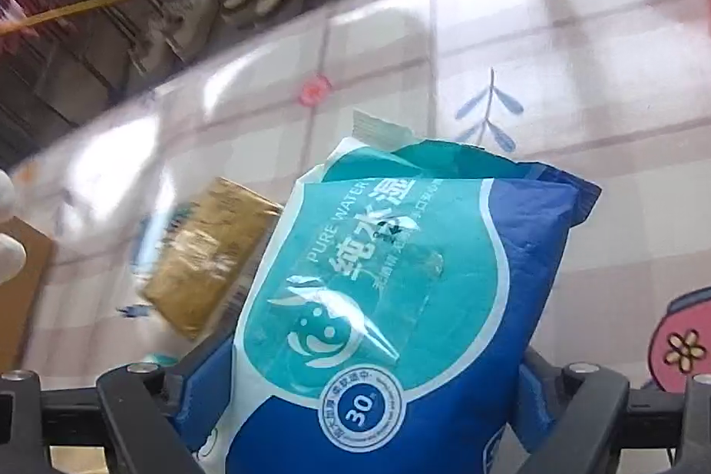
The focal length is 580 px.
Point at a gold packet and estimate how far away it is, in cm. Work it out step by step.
Position in the image: (206, 267)
Opposite edges: (163, 319), (250, 190)
Span in the image = sqrt((250 - 163)**2 + (319 - 190)**2) = 156 px
Physical span ~ 7.0 cm
Depth = focal length * physical span / span in the image = 580 * 7.0 / 156 = 26.0 cm
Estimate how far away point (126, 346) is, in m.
0.316
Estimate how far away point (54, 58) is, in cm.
174.5
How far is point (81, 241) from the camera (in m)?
0.415
